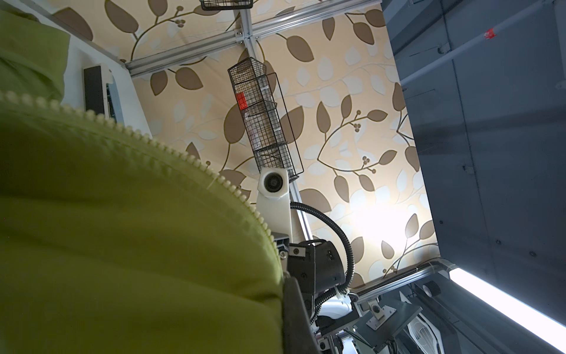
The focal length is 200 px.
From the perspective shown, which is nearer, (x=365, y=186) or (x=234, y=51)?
(x=234, y=51)

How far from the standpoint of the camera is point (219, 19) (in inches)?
24.27

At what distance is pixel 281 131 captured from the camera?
722 mm

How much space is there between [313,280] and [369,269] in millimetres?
743

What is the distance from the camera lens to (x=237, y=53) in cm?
72.3

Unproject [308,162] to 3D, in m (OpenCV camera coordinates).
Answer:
(0.101, -0.054, 0.770)

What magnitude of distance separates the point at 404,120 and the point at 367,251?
521 millimetres

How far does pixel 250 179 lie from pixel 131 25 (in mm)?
535

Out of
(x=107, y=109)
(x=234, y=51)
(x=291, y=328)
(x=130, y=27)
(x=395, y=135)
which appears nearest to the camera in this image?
(x=291, y=328)

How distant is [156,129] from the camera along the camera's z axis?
2.366 feet

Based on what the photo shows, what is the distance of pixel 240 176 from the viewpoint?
0.762 metres

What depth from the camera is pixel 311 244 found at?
0.791ft

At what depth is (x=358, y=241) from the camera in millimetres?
813

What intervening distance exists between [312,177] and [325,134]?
0.164 m

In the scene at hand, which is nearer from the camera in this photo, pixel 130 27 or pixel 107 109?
pixel 107 109

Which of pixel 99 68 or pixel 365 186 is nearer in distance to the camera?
pixel 99 68

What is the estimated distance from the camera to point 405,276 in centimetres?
81.6

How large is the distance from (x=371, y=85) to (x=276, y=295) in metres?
0.863

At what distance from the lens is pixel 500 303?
0.601 meters

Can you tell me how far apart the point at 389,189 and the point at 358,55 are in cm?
51.0

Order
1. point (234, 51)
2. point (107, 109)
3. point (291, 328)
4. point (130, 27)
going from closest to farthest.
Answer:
1. point (291, 328)
2. point (107, 109)
3. point (130, 27)
4. point (234, 51)

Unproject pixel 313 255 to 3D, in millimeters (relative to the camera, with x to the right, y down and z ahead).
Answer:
(37, 87, 234)

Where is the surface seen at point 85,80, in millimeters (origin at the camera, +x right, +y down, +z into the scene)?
(-438, -200, 436)
